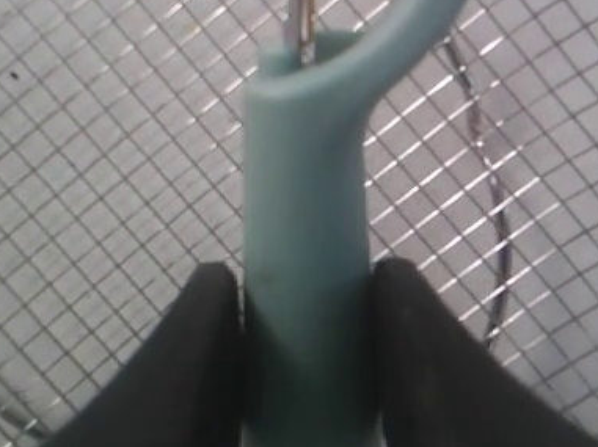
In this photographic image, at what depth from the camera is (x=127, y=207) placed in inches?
11.79

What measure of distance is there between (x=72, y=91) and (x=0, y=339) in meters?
0.10

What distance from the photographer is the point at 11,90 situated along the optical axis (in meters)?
0.29

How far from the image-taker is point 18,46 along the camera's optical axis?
0.29 m

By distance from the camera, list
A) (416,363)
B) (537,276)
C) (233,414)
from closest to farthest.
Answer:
(416,363)
(233,414)
(537,276)

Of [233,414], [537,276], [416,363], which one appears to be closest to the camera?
[416,363]

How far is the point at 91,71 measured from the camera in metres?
0.29

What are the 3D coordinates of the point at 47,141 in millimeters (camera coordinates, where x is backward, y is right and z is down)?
(-295, -96, -31)

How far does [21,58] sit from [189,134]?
0.07 m

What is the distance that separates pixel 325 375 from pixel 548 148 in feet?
0.65

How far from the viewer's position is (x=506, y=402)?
83 mm

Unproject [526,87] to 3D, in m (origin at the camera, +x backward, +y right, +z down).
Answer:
(-0.275, 0.082, -0.049)

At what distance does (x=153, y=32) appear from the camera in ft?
0.95

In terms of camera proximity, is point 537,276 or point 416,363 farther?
point 537,276

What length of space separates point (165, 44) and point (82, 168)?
5.7 centimetres

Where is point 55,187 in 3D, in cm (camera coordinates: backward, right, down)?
(-29.8, -9.4, -1.4)

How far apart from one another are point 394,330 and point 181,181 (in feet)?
0.68

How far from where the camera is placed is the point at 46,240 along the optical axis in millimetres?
302

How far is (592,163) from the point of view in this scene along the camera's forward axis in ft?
0.91

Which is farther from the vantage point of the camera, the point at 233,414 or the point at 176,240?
the point at 176,240

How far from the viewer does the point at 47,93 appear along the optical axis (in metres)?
0.29

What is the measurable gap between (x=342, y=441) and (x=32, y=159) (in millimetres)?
224
